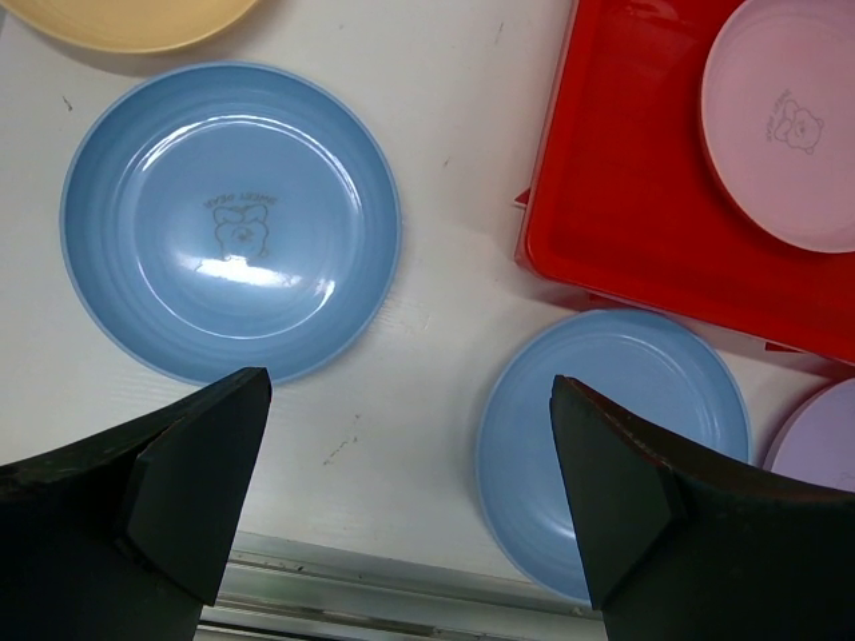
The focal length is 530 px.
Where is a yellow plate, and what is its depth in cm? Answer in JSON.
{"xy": [104, 26], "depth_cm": 32.1}
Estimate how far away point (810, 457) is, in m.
0.394
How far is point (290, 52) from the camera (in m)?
0.346
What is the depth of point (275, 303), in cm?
33.9
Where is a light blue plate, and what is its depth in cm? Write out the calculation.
Pixel: (233, 217)
Edge pixels: (62, 223), (400, 223)
Size in the image = 400 - 62 = 338 px
Actual size ~ 19.8 cm
Distance from the camera = focal length * actual size / size in the image = 530 * 19.8 / 338 = 31.0 cm
